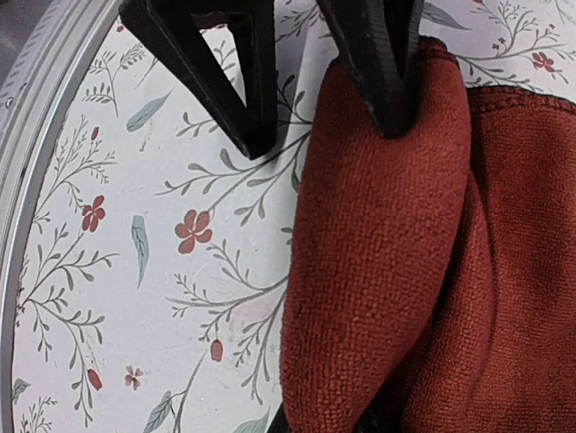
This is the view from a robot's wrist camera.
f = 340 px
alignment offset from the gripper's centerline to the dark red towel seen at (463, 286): right: 43 millimeters, up: 32 millimeters
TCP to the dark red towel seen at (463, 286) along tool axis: 19 millimeters
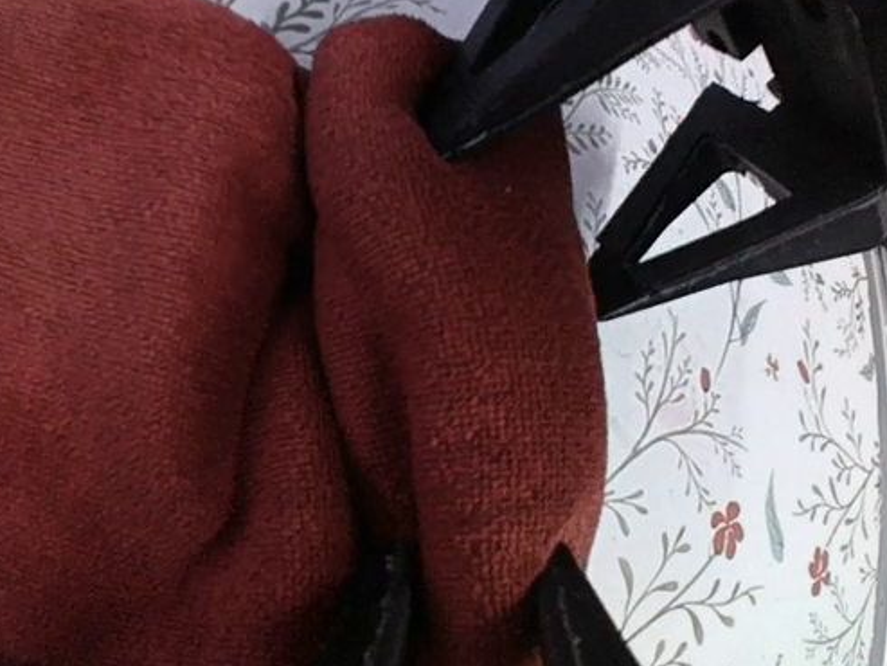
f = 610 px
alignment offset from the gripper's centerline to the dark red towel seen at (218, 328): left: 44 millimeters, up: 34 millimeters
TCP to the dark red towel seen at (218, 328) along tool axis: 21 millimeters
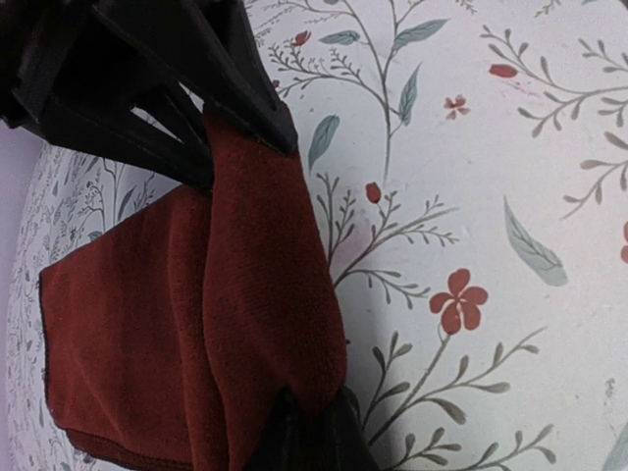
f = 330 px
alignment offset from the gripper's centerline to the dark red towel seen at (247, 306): left: 18 millimeters, up: 30 millimeters
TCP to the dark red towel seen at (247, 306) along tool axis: 9 millimeters
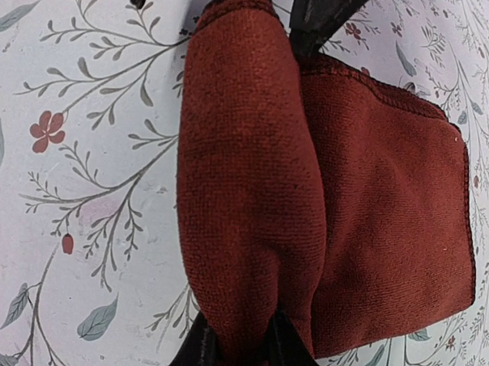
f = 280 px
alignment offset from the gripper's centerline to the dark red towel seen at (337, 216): right: 40 millimeters, up: 24 millimeters
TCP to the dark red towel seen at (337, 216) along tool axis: 27 millimeters
